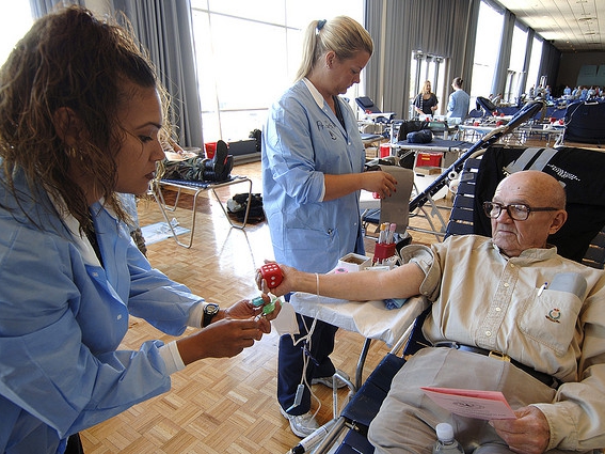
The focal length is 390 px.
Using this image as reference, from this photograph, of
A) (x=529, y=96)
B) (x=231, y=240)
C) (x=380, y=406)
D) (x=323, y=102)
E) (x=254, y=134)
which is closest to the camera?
(x=380, y=406)

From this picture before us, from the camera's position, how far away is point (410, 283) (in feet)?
3.91

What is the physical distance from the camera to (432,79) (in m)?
12.1

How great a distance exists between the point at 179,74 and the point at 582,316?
5.96 metres

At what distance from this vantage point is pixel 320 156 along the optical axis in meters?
1.38

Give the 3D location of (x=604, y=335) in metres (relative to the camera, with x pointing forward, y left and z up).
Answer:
(0.98, -0.75, -0.27)

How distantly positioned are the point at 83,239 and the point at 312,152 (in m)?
0.82

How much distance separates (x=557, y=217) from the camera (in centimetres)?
121

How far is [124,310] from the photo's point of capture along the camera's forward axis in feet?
2.56

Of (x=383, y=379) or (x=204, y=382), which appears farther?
(x=204, y=382)

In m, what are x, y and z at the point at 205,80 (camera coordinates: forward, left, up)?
(6.45, 1.59, 2.39)

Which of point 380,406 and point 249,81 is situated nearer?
point 380,406

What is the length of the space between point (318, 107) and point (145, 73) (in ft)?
2.57

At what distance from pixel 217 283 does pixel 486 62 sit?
626 inches

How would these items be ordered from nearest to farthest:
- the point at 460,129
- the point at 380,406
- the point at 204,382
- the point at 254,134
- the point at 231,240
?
the point at 380,406
the point at 204,382
the point at 231,240
the point at 460,129
the point at 254,134

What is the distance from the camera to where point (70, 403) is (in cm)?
64

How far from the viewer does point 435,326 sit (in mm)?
1176

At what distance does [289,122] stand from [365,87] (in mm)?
8522

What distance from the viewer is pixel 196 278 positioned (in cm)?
289

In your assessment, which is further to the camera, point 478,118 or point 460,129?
point 478,118

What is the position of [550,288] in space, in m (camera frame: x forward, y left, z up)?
(1.07, -0.68, -0.17)

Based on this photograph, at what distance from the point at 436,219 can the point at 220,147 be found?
2426 millimetres

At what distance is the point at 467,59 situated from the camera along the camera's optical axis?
13.1 m
